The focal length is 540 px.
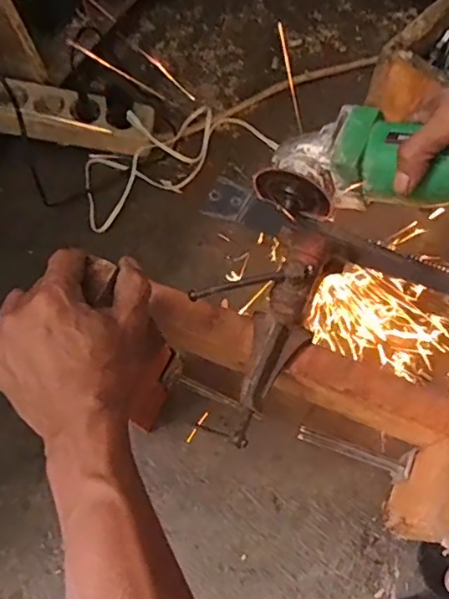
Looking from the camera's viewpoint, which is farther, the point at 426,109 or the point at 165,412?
the point at 165,412

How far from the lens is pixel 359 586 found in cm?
52.6

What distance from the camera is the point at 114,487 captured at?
291mm

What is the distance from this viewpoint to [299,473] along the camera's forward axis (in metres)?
0.579

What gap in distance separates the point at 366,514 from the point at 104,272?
383mm

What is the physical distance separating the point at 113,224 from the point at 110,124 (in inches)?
5.10

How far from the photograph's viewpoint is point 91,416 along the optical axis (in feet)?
1.052

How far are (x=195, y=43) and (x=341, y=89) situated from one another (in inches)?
8.91

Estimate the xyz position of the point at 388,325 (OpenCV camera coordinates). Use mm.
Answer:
(195, 31, 627)

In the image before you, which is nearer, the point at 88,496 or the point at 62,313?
the point at 88,496

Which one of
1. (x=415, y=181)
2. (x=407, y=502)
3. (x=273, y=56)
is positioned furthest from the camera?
(x=273, y=56)

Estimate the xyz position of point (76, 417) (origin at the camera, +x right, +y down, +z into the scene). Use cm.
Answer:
(-8.7, 7.0, 32.1)

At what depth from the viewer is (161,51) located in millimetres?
826

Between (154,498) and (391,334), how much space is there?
1.079 ft

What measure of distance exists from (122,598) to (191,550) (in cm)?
32.7

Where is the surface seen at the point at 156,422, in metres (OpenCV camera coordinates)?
(-0.075, 0.139, 0.604)

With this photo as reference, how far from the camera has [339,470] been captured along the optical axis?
0.576 meters

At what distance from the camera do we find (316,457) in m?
0.583

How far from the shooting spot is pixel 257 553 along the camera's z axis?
55.1 cm

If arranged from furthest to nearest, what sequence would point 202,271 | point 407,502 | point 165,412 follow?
point 202,271 > point 165,412 > point 407,502

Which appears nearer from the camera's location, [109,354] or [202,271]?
[109,354]

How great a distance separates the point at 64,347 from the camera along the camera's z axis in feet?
1.086

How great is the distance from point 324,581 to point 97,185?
1.818 ft
